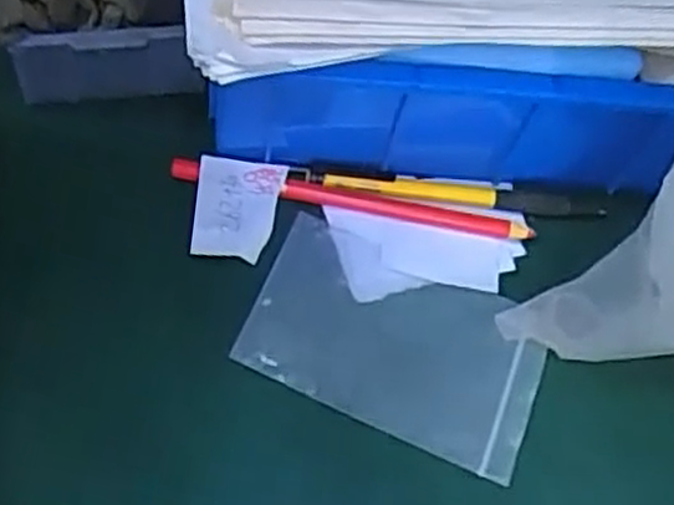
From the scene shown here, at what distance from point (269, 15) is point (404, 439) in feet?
0.59

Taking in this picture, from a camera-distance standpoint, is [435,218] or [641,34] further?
[435,218]

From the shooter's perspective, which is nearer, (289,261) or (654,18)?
(654,18)

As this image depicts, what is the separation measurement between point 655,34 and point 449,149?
0.13 meters

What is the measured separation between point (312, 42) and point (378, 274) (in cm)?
11.8

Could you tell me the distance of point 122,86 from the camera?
41.9cm

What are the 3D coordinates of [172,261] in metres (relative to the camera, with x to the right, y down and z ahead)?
(-0.075, 0.004, 0.393)

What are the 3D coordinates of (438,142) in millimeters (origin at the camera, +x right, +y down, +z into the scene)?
(49, -55, 436)

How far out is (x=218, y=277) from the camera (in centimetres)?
39.0

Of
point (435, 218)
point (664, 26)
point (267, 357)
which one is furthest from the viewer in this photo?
point (435, 218)

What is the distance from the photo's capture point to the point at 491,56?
0.35 meters

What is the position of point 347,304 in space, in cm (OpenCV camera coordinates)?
(0.4, 2.3, 39.6)

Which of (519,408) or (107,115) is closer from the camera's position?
(519,408)

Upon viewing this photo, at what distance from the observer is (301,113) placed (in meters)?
0.42

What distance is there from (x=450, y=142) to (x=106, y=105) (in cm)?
17.3

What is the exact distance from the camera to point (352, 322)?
393mm

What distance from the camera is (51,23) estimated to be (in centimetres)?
38.5

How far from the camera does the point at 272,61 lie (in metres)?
0.33

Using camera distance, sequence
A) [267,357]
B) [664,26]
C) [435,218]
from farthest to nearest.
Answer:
[435,218], [267,357], [664,26]

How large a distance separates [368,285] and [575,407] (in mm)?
101

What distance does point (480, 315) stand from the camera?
400 mm

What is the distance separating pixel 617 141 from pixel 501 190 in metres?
0.06

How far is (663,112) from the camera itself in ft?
1.20
